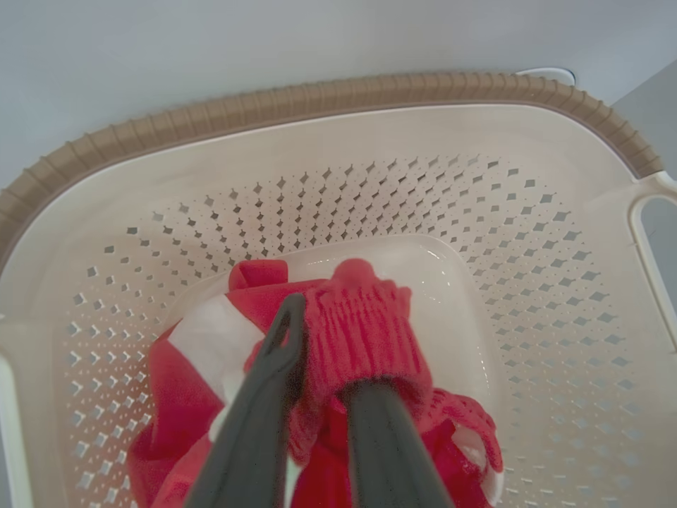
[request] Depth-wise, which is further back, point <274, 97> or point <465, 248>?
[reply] point <465, 248>
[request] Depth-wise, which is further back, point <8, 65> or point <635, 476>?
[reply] point <635, 476>
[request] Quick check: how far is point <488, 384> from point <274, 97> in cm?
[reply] 22.8 centimetres
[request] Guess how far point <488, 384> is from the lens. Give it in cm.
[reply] 24.2 centimetres
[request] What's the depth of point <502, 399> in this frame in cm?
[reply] 23.1 centimetres
